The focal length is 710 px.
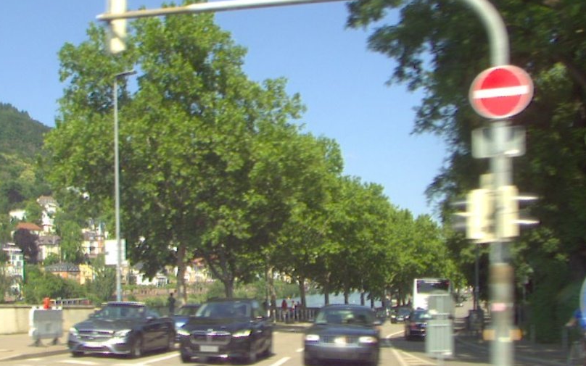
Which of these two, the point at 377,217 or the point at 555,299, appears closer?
the point at 555,299

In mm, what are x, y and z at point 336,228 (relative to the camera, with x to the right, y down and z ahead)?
(3311, 3579, 58477)

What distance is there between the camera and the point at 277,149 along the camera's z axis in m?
33.5

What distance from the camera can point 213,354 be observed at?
636 inches

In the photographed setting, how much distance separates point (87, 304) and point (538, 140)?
18.7 m

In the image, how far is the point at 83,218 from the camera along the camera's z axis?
1393 inches

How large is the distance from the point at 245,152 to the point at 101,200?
28.1 ft

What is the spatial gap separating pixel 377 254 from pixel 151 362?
5716 cm

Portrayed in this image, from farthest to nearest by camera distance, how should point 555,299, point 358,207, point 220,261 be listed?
point 358,207 > point 220,261 > point 555,299

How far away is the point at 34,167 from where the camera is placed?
123 ft

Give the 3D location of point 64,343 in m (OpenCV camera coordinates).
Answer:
(-6.71, 4.47, 19.91)

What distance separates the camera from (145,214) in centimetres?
4012

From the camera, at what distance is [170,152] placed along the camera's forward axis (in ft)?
109

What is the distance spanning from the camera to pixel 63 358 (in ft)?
55.3

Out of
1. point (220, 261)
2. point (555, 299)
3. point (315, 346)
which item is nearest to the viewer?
point (315, 346)

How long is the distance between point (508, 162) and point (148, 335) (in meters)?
11.9

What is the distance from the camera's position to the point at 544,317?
2848 centimetres

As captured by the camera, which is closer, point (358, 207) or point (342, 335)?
point (342, 335)

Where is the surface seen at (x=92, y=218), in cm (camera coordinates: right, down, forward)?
(-1024, 163, 3550)

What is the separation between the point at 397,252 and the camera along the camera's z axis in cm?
8146

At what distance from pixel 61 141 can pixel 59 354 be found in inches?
720

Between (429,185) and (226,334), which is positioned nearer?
(226,334)

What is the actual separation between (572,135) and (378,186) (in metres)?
40.1
